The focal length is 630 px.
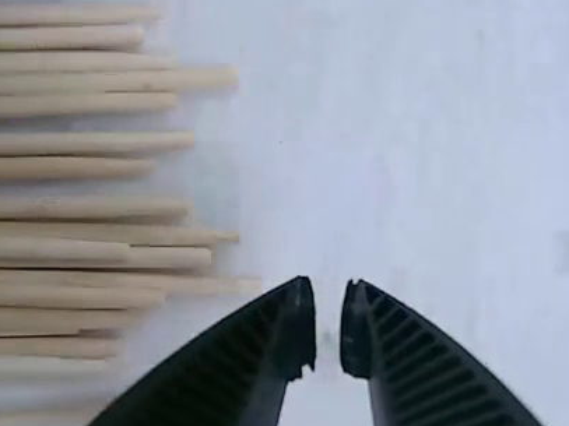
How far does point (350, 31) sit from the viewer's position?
7.01 inches

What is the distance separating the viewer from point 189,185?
174 millimetres

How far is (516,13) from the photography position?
0.181 m

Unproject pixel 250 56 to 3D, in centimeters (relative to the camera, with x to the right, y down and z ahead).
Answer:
(-0.9, -4.3, 17.6)

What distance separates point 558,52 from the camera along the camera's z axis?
182 mm

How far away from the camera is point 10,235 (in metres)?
0.168

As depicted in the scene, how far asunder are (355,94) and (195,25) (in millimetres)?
48

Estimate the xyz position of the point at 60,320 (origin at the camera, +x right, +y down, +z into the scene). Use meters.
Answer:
(-0.057, 0.028, 0.169)

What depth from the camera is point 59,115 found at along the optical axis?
0.172 m

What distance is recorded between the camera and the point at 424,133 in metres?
0.179

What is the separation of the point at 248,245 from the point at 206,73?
4.8 cm

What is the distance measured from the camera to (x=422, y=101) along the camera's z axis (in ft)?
0.587

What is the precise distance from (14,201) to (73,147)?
0.020 metres

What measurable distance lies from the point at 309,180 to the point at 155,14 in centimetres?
6.1

